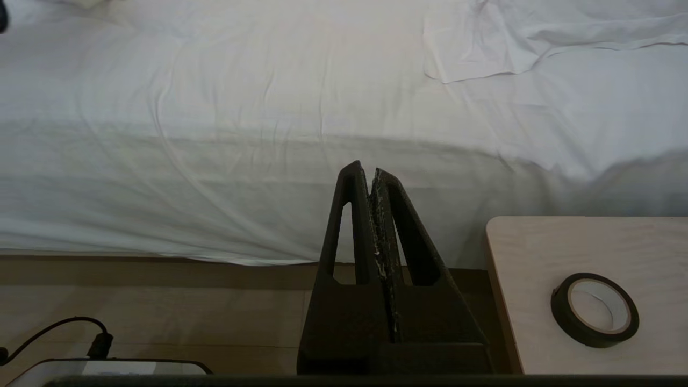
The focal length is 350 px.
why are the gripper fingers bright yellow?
They're not, they're black.
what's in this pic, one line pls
A black two-finger gripper in front of a white-sheeted bed, with a tape roll on a pale wooden surface to the right.
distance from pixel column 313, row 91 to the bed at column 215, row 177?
~14.3cm.
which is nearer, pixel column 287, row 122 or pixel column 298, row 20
Pixel column 287, row 122.
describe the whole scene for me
A bed with wrinkled white sheets fills the top of the view, with a closed black gripper in front of it. To the right is a pale wooden surface holding a roll of dark tape. At the bottom left, a light-coloured device with a black cable sits near the floor.
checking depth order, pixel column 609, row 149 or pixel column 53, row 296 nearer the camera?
Pixel column 609, row 149.
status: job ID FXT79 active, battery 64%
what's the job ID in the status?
The job ID is FXT79.
